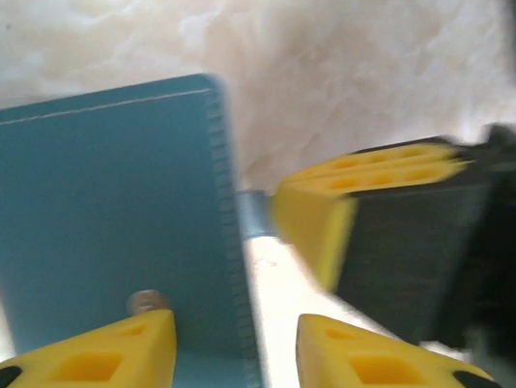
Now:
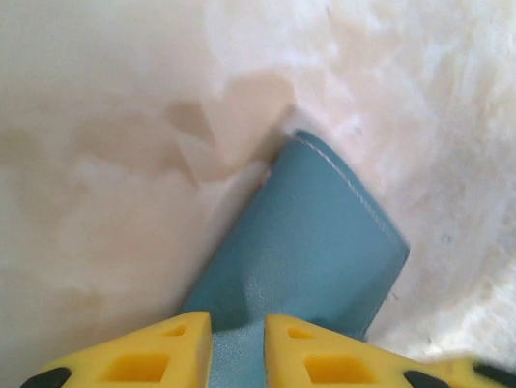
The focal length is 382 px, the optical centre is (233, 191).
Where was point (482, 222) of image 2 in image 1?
hidden
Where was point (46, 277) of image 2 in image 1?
out of view
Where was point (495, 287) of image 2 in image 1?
hidden
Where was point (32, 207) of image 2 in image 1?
out of view
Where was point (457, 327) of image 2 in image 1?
hidden
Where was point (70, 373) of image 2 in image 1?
on the gripper
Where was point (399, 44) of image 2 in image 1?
[134, 29]
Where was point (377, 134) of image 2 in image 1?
hidden
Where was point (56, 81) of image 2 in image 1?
out of view
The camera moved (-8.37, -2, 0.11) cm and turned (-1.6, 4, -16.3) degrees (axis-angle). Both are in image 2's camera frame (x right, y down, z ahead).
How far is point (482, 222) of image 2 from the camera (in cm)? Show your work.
Match in image 1: hidden, so can't triangulate
Depth by eye ≈ 23.4 cm
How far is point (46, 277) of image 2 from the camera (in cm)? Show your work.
Match in image 1: out of view, so can't triangulate
Depth by eye ≈ 7.6 cm
